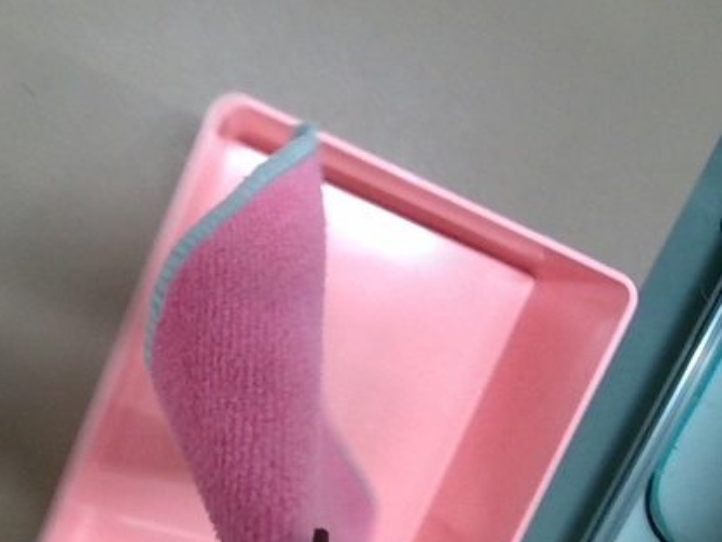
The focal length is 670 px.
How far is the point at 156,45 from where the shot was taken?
39.5 centimetres

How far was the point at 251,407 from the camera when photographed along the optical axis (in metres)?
0.127

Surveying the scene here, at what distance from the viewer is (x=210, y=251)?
0.139 m

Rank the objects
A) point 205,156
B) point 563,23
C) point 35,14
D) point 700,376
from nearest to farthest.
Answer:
1. point 205,156
2. point 35,14
3. point 563,23
4. point 700,376

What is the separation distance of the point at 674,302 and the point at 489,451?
0.894 metres

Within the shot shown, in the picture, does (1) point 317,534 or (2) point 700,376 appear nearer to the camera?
(1) point 317,534

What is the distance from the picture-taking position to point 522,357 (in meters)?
0.431

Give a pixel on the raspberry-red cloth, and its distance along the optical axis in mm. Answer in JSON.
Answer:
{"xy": [248, 402], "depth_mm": 128}

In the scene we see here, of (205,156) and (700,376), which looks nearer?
(205,156)

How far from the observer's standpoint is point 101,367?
1.341 feet

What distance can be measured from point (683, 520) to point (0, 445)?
1.156m

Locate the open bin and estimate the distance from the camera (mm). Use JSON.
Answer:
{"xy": [508, 350], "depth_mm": 450}

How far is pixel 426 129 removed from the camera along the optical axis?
43.0 cm

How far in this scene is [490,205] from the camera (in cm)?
44.4

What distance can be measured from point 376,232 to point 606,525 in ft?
3.067

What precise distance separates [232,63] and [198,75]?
2.2cm

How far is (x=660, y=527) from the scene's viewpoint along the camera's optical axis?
3.805ft

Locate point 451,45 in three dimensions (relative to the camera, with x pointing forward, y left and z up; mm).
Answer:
(426, -55, 139)

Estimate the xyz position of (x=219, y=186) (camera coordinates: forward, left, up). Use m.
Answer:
(0.408, 0.086, 0.051)
